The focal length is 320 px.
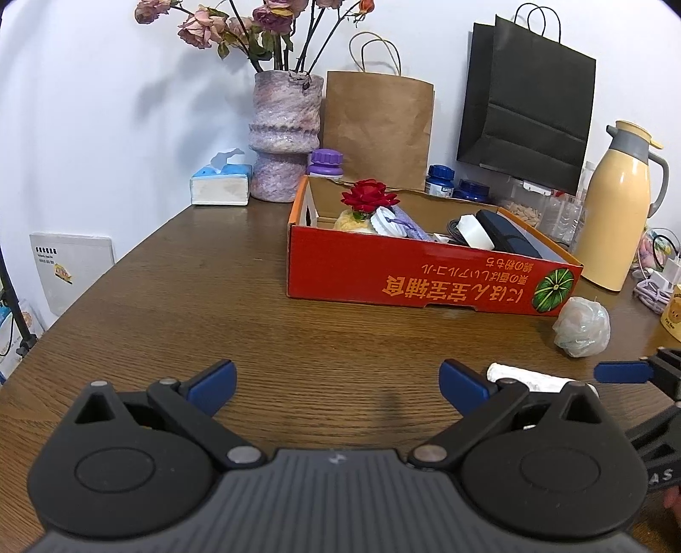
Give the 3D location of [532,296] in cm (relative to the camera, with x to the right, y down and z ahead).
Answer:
(20.9, 1.4, 29.6)

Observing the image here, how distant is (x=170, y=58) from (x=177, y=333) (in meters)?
0.647

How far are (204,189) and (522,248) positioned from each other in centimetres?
48.4

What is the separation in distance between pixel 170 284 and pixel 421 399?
9.74 inches

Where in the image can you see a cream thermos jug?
(617, 204)

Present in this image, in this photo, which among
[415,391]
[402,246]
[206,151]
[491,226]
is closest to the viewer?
[415,391]

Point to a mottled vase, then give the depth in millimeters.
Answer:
[284,136], 484 millimeters

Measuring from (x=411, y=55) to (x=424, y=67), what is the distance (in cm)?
3.7

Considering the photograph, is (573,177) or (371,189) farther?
(573,177)

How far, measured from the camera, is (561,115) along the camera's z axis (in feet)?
1.460

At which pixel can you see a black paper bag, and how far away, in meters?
(527, 102), 0.447 meters

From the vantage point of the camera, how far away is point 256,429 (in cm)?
16.3

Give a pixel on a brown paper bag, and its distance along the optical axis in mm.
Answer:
[378, 123], 519 mm

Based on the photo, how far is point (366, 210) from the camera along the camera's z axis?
1.033ft

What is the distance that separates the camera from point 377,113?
0.511 meters

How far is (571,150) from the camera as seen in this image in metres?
0.474

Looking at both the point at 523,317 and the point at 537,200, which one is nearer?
the point at 523,317

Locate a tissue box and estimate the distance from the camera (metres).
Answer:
(221,183), 0.489 metres

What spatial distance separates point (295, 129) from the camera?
0.484 m

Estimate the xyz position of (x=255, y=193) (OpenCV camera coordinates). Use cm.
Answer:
(-15.3, -16.7, 55.6)

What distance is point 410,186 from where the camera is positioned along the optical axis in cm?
56.8

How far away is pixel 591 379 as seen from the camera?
220mm
